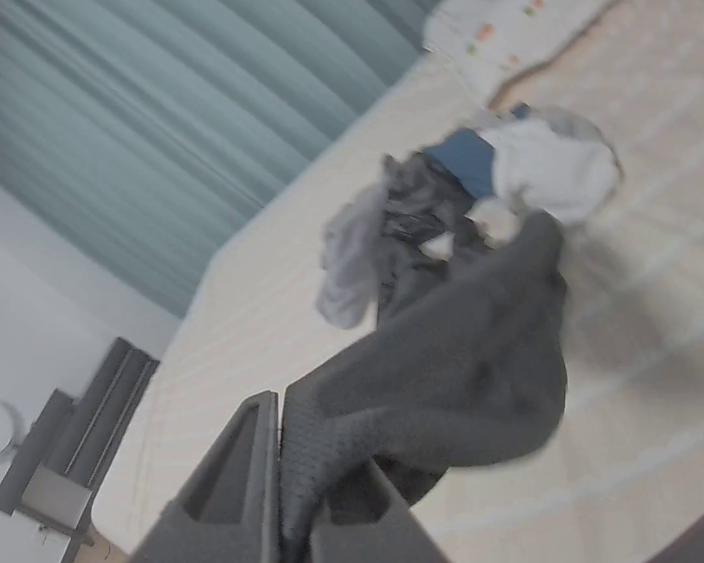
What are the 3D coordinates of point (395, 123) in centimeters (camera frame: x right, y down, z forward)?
(14.1, -45.3, 93.3)

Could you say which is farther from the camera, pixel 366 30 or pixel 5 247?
pixel 5 247

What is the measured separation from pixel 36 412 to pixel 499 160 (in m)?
3.22

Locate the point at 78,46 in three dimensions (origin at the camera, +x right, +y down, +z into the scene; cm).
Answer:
(-142.2, -123.1, 113.0)

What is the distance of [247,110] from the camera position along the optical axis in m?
1.49

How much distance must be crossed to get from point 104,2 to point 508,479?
2.13 meters

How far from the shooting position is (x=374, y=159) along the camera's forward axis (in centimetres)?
91.1

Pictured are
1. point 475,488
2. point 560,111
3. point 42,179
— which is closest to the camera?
point 475,488

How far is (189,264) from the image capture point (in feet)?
7.70

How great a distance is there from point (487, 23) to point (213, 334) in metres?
1.15

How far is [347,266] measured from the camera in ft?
1.89

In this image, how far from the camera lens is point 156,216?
201.4 centimetres

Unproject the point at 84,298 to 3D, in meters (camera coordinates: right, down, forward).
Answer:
(-2.171, 0.230, 2.260)

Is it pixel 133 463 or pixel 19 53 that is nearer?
pixel 133 463

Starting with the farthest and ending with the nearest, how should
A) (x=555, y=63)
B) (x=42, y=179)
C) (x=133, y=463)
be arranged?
1. (x=42, y=179)
2. (x=133, y=463)
3. (x=555, y=63)

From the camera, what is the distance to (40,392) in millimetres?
1951

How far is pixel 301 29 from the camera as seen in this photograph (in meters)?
1.21

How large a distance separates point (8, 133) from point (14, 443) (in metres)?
2.38

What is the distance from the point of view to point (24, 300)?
79.76 inches

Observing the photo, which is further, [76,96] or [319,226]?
[76,96]

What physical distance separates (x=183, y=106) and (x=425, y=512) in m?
1.86

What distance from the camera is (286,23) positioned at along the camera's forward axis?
1188 mm

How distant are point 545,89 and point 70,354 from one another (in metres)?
3.32
